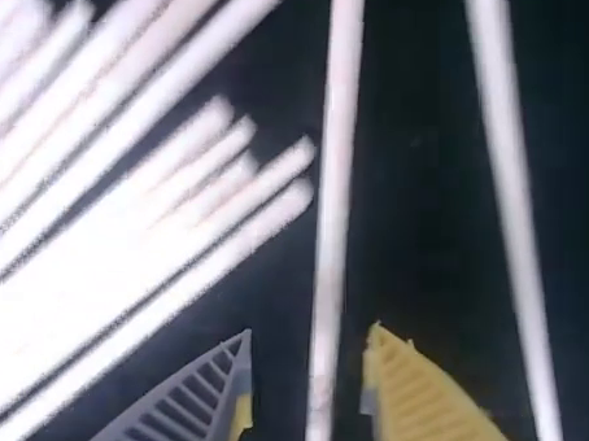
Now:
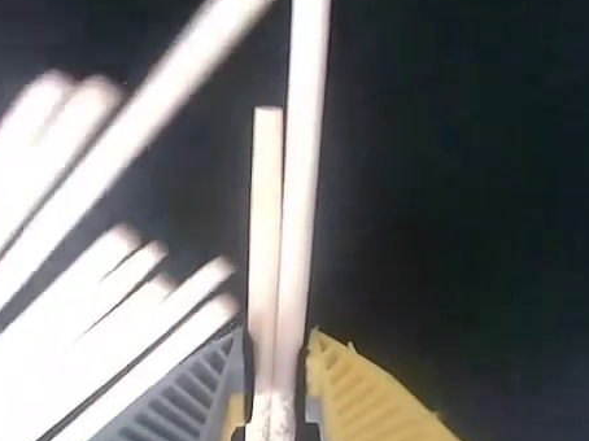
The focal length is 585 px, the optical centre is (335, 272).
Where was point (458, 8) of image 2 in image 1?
out of view
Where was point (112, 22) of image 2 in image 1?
out of view
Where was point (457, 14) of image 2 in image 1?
out of view
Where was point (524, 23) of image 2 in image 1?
out of view
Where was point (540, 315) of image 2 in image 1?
out of view
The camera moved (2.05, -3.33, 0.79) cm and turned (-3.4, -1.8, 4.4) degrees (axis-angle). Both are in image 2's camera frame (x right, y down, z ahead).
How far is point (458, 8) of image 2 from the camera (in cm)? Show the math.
Match in image 1: out of view, so can't triangulate
Depth ≈ 10.6 cm
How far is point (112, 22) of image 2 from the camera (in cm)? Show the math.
Match in image 1: out of view, so can't triangulate
Depth ≈ 10.7 cm
